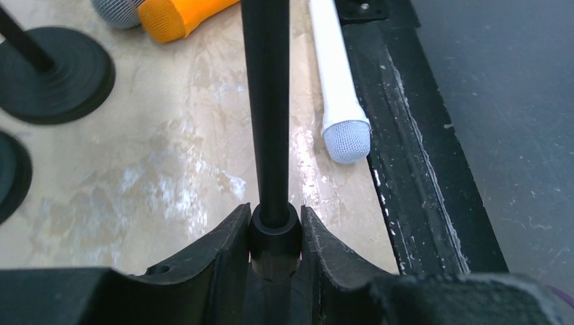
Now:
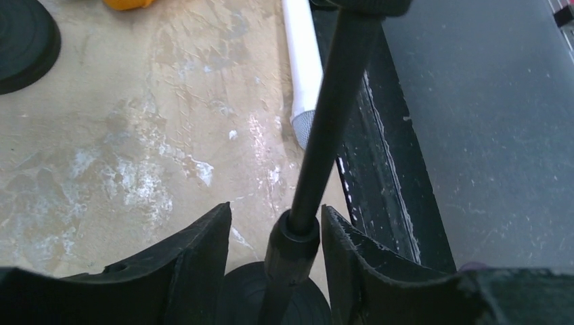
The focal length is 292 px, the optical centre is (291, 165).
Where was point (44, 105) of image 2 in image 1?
[100, 130]
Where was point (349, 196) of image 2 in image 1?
[386, 210]
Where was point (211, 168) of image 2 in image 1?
[244, 182]
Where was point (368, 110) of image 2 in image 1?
[404, 119]
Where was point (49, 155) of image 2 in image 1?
[103, 173]
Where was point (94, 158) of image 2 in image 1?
[139, 176]
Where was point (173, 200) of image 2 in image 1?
[208, 214]
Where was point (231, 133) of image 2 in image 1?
hidden
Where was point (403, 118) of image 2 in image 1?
[444, 126]
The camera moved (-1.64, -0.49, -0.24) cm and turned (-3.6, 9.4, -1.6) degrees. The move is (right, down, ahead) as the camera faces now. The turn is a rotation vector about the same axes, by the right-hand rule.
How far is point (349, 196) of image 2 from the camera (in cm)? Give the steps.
Same point in image 1: (386, 210)
Lens distortion: small
Without the rotation = (386, 210) rotated by (3.6, -9.4, 1.6) degrees = (334, 192)
Disparity in x = 334 - 349 = -15 px
Pixels from centre = 334 - 291 = 43 px
Depth = (focal length * move right - pixels from centre * move ahead) / disparity = (292 * (-1.64) - 43 * (-0.24)) / (-15) = (-478.88 - (-10.32)) / (-15) = -468.56 / (-15) = 31.2 cm
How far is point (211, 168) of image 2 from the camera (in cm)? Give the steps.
Same point in image 1: (244, 182)
Lens distortion: small
Without the rotation = (244, 182) rotated by (3.6, -9.4, 1.6) degrees = (193, 162)
Disparity in x = 193 - 211 = -18 px
Pixels from centre = 193 - 291 = -98 px
Depth = (focal length * move right - pixels from centre * move ahead) / disparity = (292 * (-1.64) - (-98) * (-0.24)) / (-18) = (-478.88 - 23.52) / (-18) = -502.4 / (-18) = 27.9 cm
